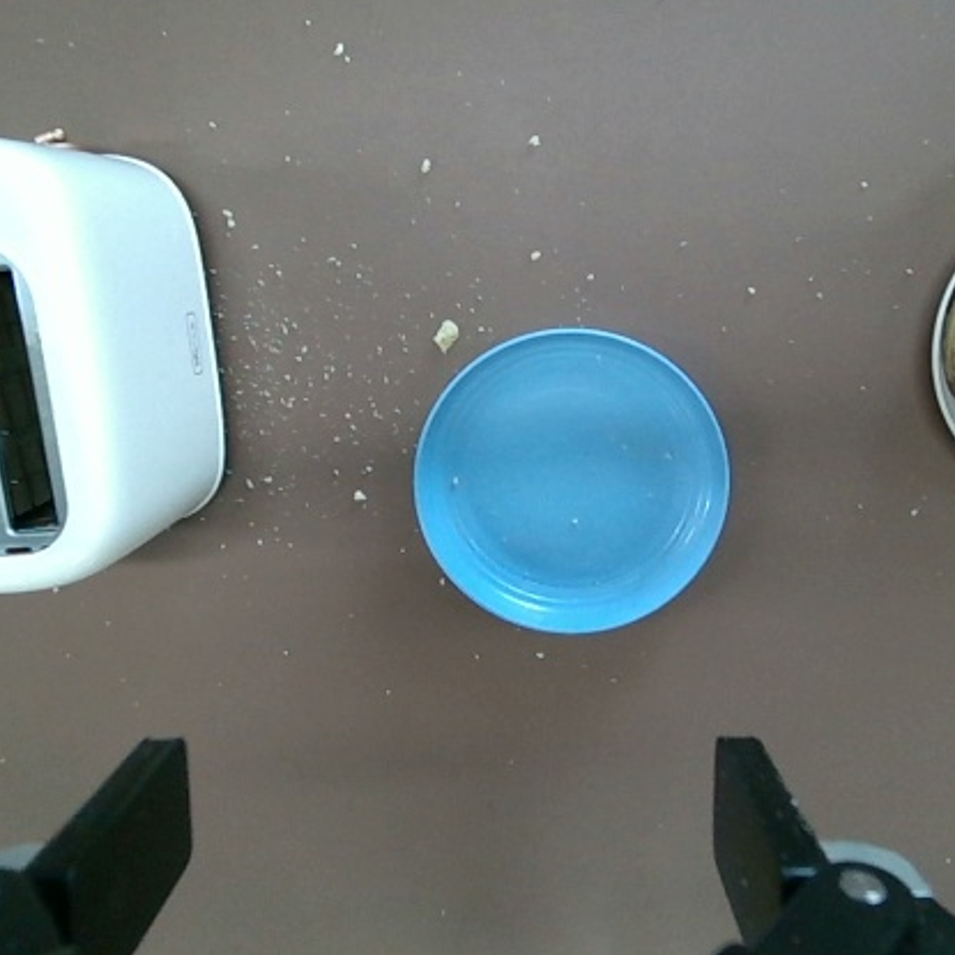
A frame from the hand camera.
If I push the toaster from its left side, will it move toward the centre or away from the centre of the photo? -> toward the centre
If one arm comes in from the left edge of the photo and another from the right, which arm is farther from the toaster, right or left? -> right
